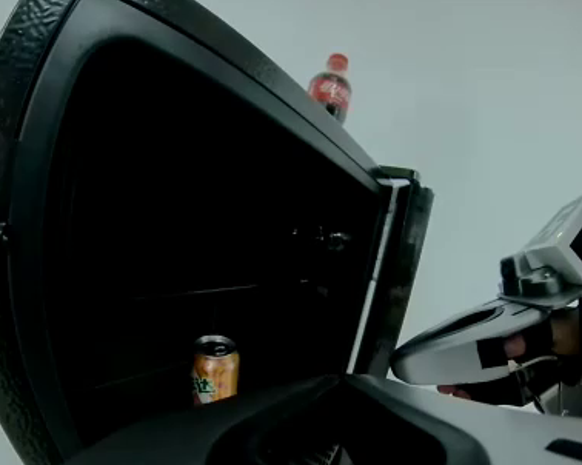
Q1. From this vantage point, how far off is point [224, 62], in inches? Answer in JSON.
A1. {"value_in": 4.2}

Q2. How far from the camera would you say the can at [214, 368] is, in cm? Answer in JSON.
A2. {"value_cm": 25.5}

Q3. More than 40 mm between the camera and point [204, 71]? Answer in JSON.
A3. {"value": true}

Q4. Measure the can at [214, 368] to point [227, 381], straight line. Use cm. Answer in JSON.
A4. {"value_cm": 2.5}

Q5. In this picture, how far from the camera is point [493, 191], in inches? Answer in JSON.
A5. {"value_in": 19.7}

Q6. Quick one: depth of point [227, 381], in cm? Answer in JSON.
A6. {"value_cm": 26.1}

